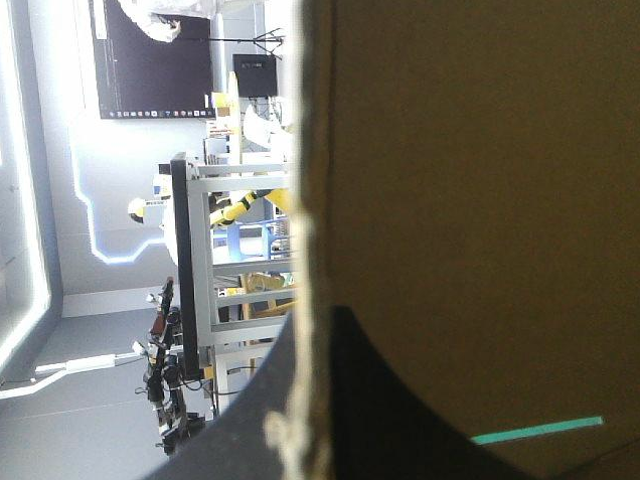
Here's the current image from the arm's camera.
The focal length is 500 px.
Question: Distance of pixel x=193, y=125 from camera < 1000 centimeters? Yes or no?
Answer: yes

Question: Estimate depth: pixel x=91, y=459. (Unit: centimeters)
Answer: 322

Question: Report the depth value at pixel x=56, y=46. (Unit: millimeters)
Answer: 4389

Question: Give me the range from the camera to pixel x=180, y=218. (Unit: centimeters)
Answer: 125

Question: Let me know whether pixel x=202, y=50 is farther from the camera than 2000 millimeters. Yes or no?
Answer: yes

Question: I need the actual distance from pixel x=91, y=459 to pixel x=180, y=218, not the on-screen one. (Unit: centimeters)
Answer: 267

